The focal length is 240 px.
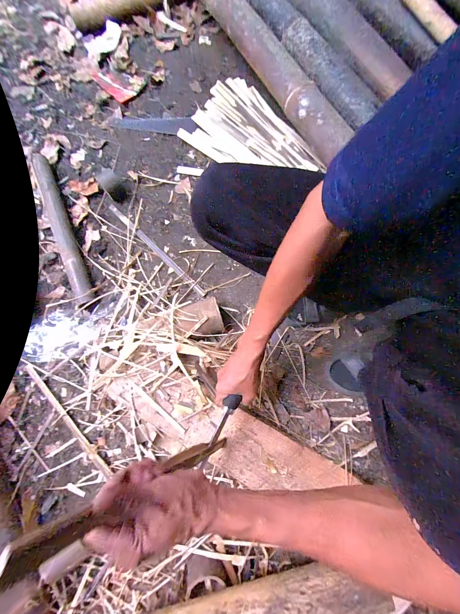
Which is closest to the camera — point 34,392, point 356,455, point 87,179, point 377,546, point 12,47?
point 377,546

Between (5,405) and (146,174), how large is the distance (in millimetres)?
705

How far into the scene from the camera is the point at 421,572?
0.207 meters

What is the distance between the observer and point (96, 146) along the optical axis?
29.28 inches

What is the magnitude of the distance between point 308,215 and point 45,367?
657mm

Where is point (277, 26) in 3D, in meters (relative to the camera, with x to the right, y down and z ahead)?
(0.132, -0.775, 0.665)

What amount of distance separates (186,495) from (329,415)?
0.417m

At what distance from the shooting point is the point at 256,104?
68.2 centimetres

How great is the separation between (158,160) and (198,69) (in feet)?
1.260

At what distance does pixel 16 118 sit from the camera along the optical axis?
77.2cm

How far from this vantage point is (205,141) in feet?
2.372

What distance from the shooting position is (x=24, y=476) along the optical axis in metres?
0.521

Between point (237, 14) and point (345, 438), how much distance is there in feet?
3.784

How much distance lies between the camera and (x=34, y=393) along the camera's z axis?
564mm

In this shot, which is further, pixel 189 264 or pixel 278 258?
pixel 189 264

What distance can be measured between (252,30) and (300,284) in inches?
31.94

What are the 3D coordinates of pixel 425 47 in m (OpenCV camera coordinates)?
(0.460, -0.610, 0.567)

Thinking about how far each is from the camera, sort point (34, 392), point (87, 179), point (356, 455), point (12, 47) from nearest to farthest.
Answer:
point (356, 455) → point (34, 392) → point (87, 179) → point (12, 47)

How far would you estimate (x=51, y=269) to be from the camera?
2.145 ft

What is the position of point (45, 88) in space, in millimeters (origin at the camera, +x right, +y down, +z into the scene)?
(-624, -739, 814)

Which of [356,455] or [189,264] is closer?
[356,455]

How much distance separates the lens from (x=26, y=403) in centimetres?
56.1

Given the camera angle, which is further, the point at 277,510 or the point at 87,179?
the point at 87,179
